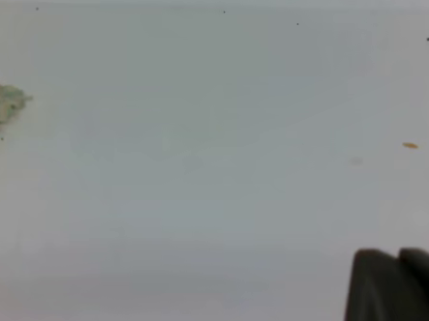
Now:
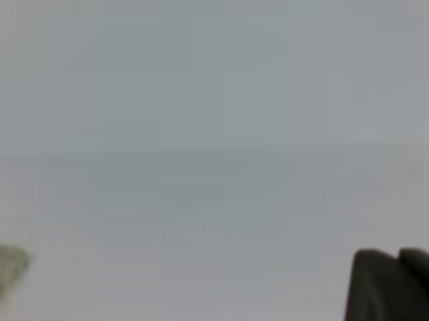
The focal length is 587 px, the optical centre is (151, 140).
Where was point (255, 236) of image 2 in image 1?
[258, 90]
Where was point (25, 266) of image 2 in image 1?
[21, 105]
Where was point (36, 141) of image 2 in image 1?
out of view
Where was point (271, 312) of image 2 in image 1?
[270, 160]
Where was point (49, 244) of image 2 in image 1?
[46, 86]
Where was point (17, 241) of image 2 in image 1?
[13, 81]
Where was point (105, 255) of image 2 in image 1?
[103, 100]
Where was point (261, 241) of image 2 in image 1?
[265, 95]
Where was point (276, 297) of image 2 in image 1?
[276, 147]
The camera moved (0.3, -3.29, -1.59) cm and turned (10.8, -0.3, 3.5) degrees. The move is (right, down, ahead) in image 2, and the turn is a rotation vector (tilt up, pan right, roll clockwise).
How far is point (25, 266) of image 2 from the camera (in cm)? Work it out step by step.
In image 1: (21, 105)
Lens distortion: small
Without the rotation = (21, 105) rotated by (-10.8, 0.3, -3.5) degrees = (25, 224)
Parallax in y = 224 − 266 = -42 px
Pixels from centre = 224 − 140 = 84 px
Depth = (focal length × move down − pixels from centre × move ahead) / parallax = (587 × (-3.29) − 84 × (-1.59)) / (-42) = (-1931.23 − (-133.56)) / (-42) = -1797.67 / (-42) = 42.8 cm
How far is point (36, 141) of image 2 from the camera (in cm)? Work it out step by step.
In image 1: out of view, so can't triangulate
Depth ≈ 56.0 cm
